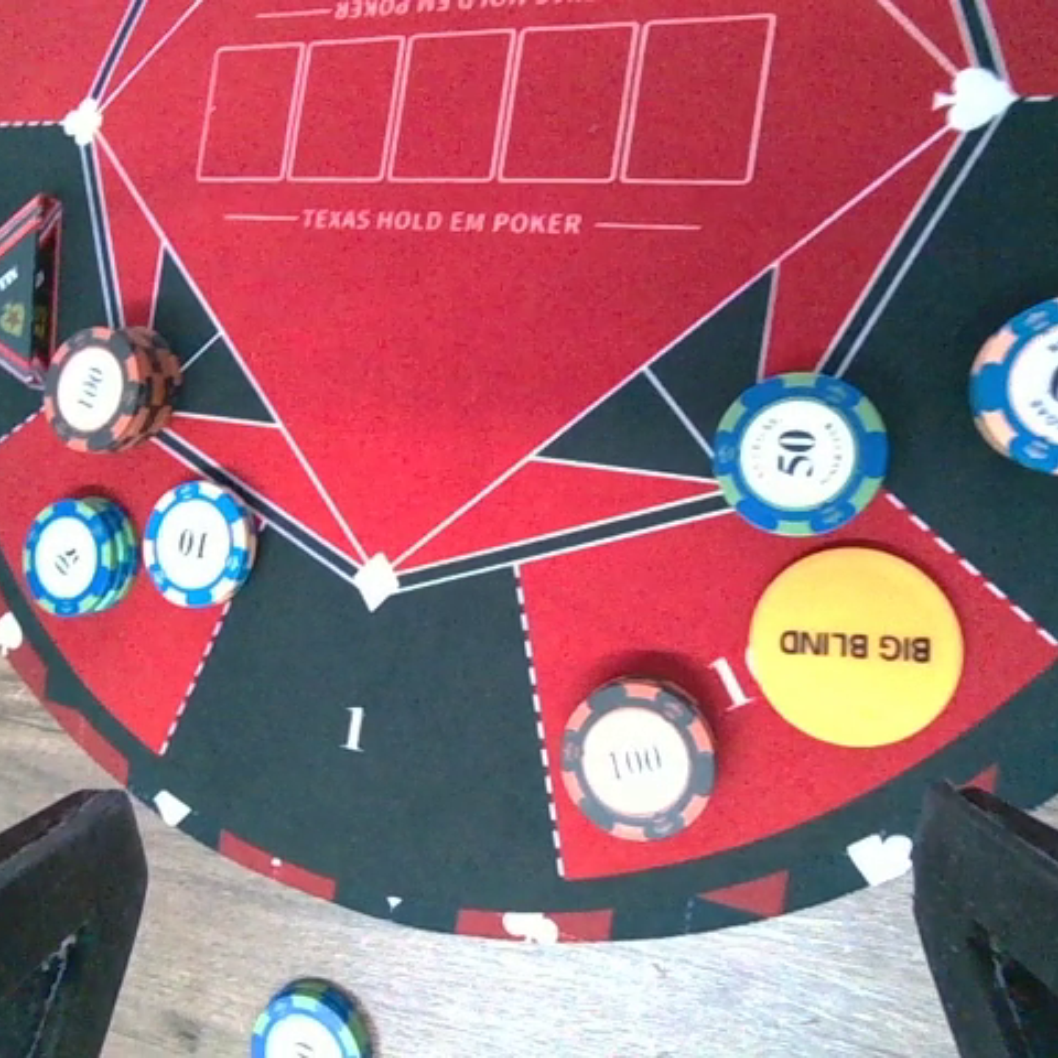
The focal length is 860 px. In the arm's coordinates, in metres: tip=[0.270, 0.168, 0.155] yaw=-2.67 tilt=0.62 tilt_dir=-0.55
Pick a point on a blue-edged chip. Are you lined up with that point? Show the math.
Blue-edged chip: at (803, 439)
Spot straight below the gripper: (705, 703)
Error right in the image ≈ 0.026 m
Error up in the image ≈ 0.065 m
Image right, in the arm's axes = (cos(yaw), sin(yaw)) = (cos(-2.67), sin(-2.67)) = (-0.891, -0.454)
Image up, in the arm's axes = (-sin(yaw), cos(yaw)) = (0.454, -0.891)
Move = error right × image right + error up × image up = 0.026 × (-0.891, -0.454) + 0.065 × (0.454, -0.891) = (0.006, -0.070) m
Target = tip + move = (0.270, 0.168) + (0.006, -0.070) = (0.276, 0.098) m
Length of the move = √(0.006² + (-0.070)²) = 0.070 m
Lined up (within 0.02 m)? 0.070 ≥ 0.02, so no
